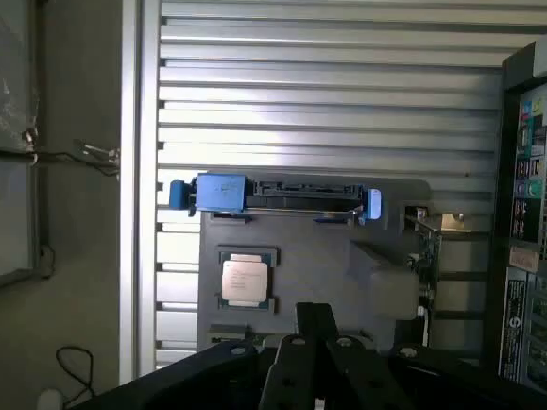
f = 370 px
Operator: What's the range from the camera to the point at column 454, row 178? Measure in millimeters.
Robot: 356 millimeters.
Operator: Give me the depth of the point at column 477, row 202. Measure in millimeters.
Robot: 355 millimeters.
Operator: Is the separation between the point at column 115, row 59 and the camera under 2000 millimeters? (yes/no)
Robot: Yes.
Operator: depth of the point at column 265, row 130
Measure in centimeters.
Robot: 36.5 centimeters.
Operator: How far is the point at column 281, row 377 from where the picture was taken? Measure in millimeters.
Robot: 88 millimeters.
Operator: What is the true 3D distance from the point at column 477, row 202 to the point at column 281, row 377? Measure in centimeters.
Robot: 33.5 centimeters.
